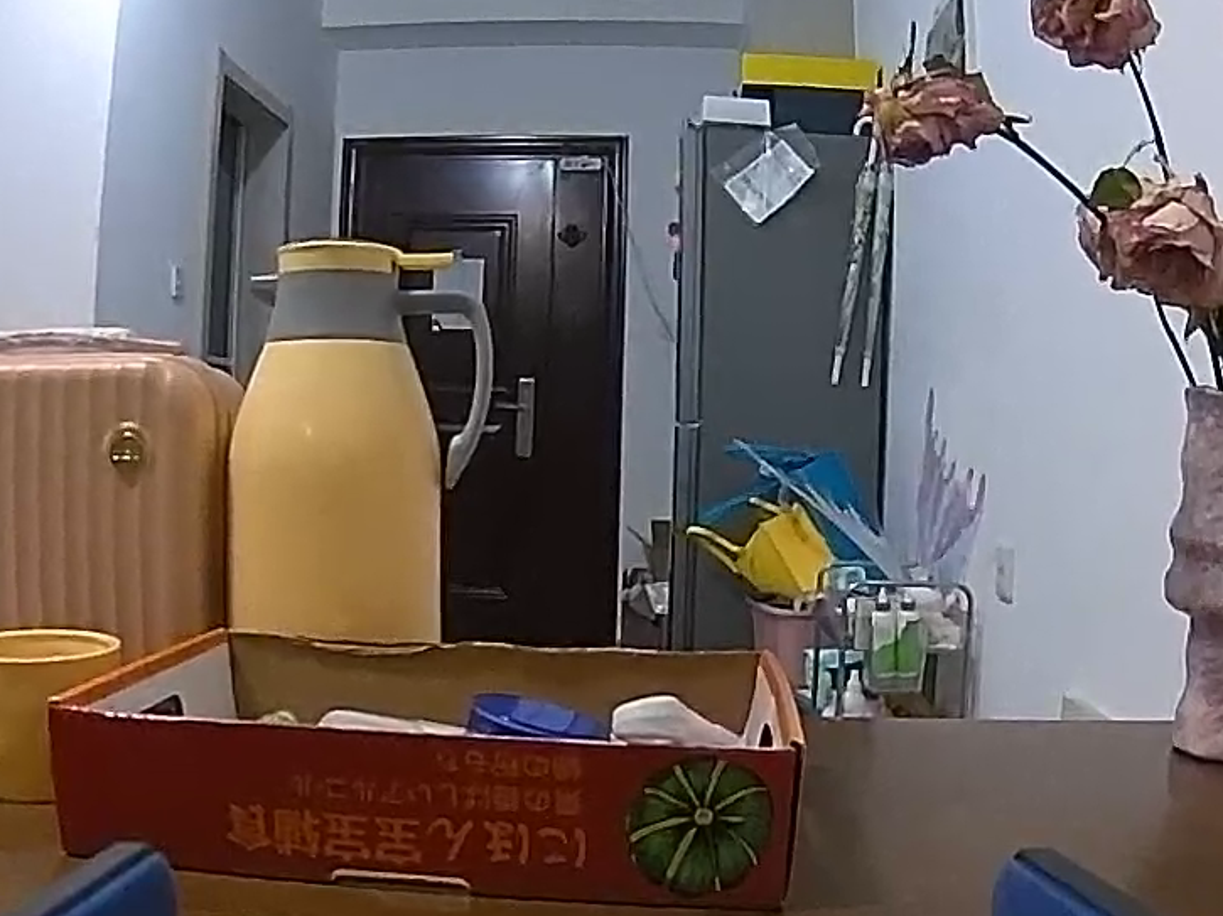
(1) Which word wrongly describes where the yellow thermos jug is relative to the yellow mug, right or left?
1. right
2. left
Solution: 2
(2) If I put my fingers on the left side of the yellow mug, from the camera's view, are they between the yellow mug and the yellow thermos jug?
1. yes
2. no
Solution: 2
